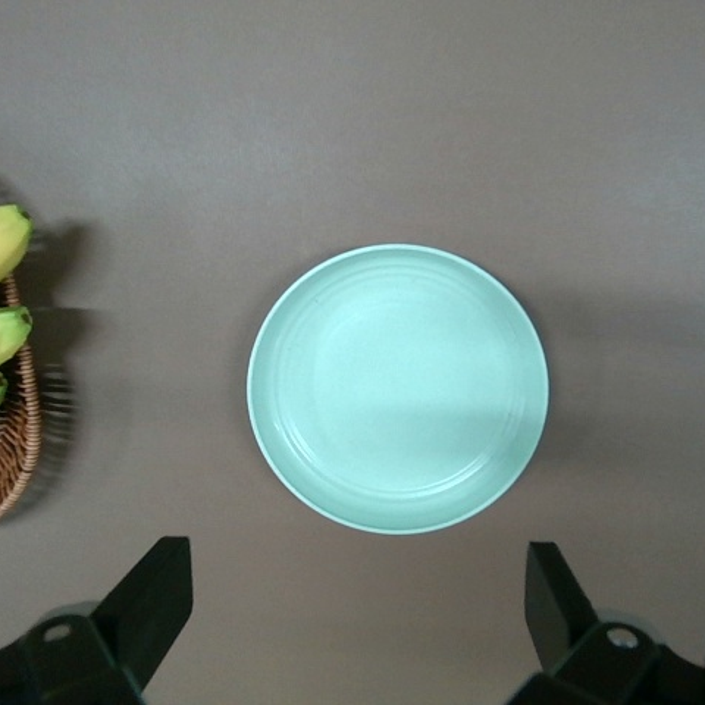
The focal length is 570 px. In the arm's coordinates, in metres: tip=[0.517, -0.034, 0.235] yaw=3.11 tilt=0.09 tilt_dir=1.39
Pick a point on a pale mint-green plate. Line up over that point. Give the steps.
Pale mint-green plate: at (398, 373)
Where the gripper would land: (384, 388)
Error right in the image ≈ 0.010 m
Error up in the image ≈ 0.010 m
Image right, in the arm's axes = (cos(yaw), sin(yaw)) = (cos(3.11), sin(3.11)) = (-1.000, 0.032)
Image up, in the arm's axes = (-sin(yaw), cos(yaw)) = (-0.032, -1.000)
Move = error right · image right + error up · image up = 0.010 · (-1.000, 0.032) + 0.010 · (-0.032, -1.000) = (-0.010, -0.010) m
Target = tip + move = (0.517, -0.034) + (-0.010, -0.010) = (0.507, -0.044) m
Distance to move = √((-0.010)² + (-0.010)²) = 0.014 m
Lined up before the move (within 0.02 m)? 0.014 < 0.02, so yes
